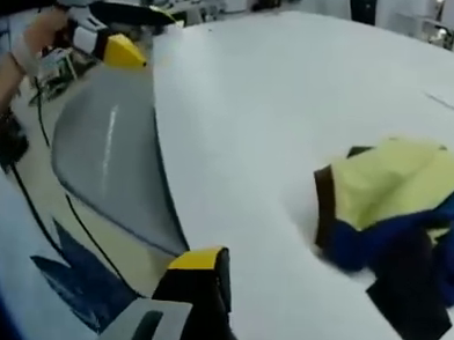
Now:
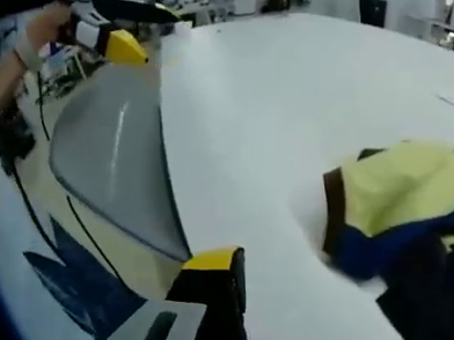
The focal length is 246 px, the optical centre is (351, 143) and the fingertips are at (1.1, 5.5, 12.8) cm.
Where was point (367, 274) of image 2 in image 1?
[357, 266]
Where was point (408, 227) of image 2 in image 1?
[394, 221]
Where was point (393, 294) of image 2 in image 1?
[381, 285]
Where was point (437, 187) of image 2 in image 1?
[422, 184]
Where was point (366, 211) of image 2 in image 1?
[355, 206]
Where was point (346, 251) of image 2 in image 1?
[337, 244]
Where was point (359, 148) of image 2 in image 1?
[348, 146]
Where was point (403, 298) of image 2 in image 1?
[390, 292]
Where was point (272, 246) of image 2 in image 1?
[265, 242]
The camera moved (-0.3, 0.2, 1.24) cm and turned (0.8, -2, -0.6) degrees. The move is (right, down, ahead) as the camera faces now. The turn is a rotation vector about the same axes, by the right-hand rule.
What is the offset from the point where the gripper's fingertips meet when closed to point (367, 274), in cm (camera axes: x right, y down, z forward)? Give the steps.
In image 1: (357, 266)
Lens distortion: too large to triangulate
Depth: about 20.6 cm
Right of the camera: about 1.5 cm
Down from the camera: about 12.2 cm
Offset = (right, down, depth) - fingertips = (1.5, 12.2, 20.6) - (1.1, 5.5, 12.8) = (0.4, 6.7, 7.8) cm
Would closing now pinch that exact spot? no
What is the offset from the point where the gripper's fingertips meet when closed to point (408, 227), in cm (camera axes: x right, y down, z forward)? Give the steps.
In image 1: (394, 221)
Lens distortion: small
With the camera's turn undone = (394, 221) rotated by (-0.8, 2, 0.6) degrees = (402, 226)
Parallax in x = 402 - 408 = -6 px, too small to triangulate
Depth: about 21.5 cm
Right of the camera: about 5.3 cm
Down from the camera: about 7.8 cm
Offset = (right, down, depth) - fingertips = (5.3, 7.8, 21.5) - (1.1, 5.5, 12.8) = (4.2, 2.3, 8.7) cm
Would closing now pinch that exact spot? no
